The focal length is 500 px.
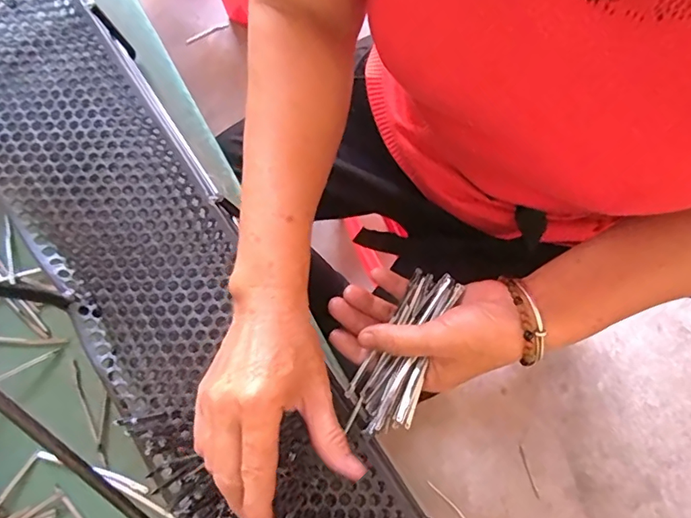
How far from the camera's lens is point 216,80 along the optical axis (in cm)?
120.9

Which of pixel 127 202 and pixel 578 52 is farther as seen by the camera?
pixel 127 202

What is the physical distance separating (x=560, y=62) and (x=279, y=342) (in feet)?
0.73

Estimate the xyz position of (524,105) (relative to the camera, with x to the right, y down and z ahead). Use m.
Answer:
(0.106, -0.091, 0.290)

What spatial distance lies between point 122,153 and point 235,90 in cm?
83.5

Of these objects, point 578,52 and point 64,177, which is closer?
point 578,52

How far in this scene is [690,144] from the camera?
24.8 centimetres

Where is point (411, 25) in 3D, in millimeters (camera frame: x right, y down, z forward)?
(40, -140, 302)

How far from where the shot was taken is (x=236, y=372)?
11.73 inches

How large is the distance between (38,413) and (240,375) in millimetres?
292

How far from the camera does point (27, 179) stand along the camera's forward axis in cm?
43.1

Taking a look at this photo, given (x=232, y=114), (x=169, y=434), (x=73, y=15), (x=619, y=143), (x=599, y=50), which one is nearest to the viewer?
(x=599, y=50)

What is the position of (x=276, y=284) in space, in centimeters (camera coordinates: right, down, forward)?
(-4.4, 1.6, 32.8)

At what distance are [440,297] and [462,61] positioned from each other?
0.16m

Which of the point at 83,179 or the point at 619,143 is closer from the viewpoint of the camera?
the point at 619,143

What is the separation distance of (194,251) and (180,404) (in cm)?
11.7

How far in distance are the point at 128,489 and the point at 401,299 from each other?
0.29 m

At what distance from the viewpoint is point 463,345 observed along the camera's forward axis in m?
0.32

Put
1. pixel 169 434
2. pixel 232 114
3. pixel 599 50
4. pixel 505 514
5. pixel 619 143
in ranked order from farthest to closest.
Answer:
pixel 232 114, pixel 505 514, pixel 169 434, pixel 619 143, pixel 599 50

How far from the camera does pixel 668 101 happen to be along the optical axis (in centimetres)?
23.6

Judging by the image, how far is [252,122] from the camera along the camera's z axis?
361 mm

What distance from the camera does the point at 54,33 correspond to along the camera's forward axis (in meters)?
0.47

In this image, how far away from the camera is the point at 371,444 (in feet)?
1.17
